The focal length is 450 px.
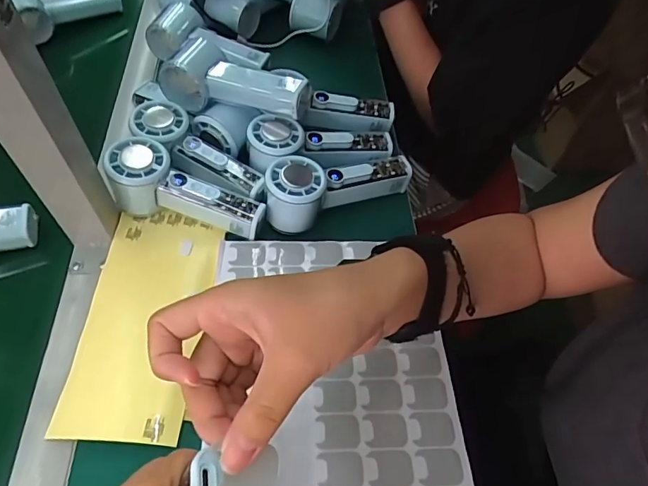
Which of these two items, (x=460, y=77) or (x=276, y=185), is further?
(x=460, y=77)

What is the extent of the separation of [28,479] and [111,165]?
10.20 inches

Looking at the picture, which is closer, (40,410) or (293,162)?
(40,410)

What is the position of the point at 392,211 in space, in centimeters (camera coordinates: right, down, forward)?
(7.5, -3.5, 50.0)

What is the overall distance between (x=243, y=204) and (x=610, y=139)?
98.7 centimetres

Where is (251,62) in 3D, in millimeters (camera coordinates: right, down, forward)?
(-91, -227, 563)

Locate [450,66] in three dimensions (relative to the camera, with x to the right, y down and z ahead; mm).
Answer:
(162, -228, 585)

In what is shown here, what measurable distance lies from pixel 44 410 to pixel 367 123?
41.8 cm

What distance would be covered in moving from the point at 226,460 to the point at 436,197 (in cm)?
63.2

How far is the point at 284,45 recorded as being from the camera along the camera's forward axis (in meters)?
0.647

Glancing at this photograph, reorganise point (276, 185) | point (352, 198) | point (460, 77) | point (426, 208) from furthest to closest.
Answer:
point (426, 208)
point (460, 77)
point (352, 198)
point (276, 185)

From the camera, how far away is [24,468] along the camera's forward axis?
0.333m

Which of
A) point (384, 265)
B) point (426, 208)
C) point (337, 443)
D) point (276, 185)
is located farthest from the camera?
point (426, 208)

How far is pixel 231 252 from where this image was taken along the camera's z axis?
1.396ft

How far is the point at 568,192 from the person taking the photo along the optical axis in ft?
5.044

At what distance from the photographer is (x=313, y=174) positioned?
43.2 centimetres

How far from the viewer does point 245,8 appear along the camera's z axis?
1.930 feet

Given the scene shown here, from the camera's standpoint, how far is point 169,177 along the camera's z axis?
1.392 feet

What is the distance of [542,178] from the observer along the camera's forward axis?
58.94 inches

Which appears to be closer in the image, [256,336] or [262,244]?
[256,336]

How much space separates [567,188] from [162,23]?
1.412m

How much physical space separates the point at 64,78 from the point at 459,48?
0.565m

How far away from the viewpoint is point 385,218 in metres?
0.499
